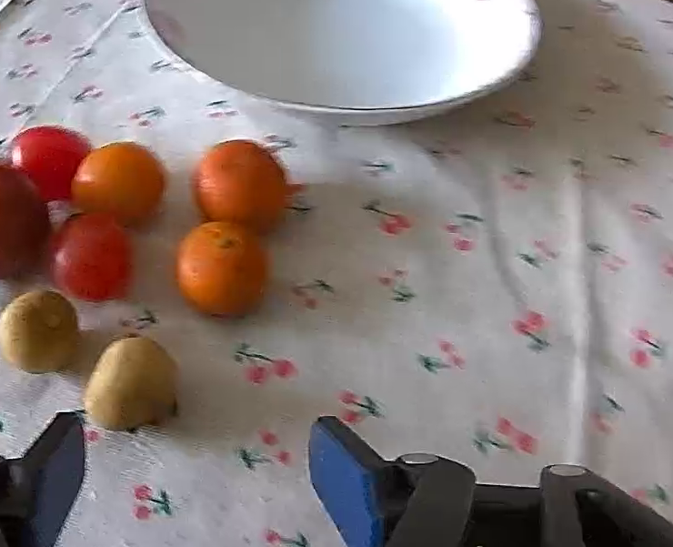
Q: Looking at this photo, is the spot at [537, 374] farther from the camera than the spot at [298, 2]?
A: nope
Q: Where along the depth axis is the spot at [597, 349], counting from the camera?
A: 22.2 centimetres
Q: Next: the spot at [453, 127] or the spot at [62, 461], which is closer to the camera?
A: the spot at [62, 461]
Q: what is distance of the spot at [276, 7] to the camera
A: 32.0 centimetres
